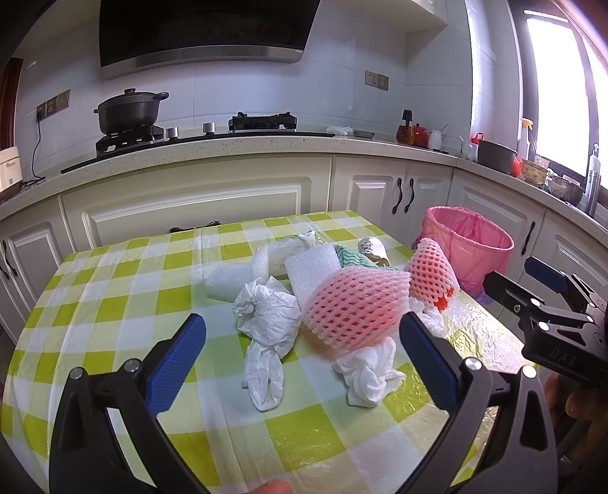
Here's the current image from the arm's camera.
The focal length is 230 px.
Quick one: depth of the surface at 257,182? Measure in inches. The depth is 21.7 in.
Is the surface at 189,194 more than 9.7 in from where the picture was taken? Yes.
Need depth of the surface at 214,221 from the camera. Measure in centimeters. 55.2 cm from the camera.
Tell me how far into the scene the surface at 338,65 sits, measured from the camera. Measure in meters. It's 0.944 m away.
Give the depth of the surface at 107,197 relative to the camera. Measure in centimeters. The camera is 40.1 cm from the surface at 107,197.
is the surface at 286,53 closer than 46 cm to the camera No.
